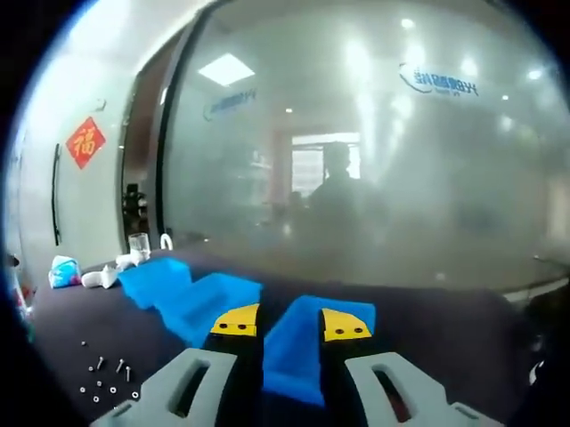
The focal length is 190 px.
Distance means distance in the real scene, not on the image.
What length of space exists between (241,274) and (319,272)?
20.5 cm

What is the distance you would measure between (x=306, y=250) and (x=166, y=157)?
761 mm

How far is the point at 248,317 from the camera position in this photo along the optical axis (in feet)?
0.294

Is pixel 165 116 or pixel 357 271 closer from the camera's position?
pixel 357 271

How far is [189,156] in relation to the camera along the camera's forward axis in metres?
0.623

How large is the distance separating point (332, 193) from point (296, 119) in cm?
21.5

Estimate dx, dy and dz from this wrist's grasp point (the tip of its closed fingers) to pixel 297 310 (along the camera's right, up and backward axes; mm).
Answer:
(-9, -80, -128)

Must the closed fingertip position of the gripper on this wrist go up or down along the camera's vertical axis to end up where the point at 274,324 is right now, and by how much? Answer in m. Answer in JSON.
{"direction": "down", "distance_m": 0.118}

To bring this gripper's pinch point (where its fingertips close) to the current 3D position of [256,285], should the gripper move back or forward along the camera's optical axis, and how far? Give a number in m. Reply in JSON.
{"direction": "forward", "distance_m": 0.188}

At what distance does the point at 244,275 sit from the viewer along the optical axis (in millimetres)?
472

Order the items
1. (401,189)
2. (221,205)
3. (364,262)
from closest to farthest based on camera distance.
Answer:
1. (401,189)
2. (364,262)
3. (221,205)

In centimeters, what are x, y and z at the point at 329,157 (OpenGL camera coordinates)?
(8.1, 14.5, -42.4)

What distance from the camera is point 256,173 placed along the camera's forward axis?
50.9 cm

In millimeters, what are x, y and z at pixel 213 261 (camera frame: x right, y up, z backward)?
(-266, -136, -561)

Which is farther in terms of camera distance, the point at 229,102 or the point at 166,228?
the point at 166,228

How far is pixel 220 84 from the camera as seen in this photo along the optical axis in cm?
52.6

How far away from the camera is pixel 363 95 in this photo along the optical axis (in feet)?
1.193

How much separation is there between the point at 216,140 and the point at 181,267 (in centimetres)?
41.9

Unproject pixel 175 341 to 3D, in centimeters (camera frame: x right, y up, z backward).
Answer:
(-18.2, -18.5, -19.9)

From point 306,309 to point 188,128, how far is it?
0.764 meters

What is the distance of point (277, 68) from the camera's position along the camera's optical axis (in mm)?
435

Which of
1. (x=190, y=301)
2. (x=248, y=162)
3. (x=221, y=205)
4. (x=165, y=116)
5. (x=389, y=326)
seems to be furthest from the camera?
(x=165, y=116)

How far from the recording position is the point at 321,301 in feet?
0.875

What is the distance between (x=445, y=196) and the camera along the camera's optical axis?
32.8 centimetres

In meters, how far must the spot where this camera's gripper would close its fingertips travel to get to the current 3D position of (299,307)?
0.156

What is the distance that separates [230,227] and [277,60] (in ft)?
1.842

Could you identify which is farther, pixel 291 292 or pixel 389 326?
pixel 291 292
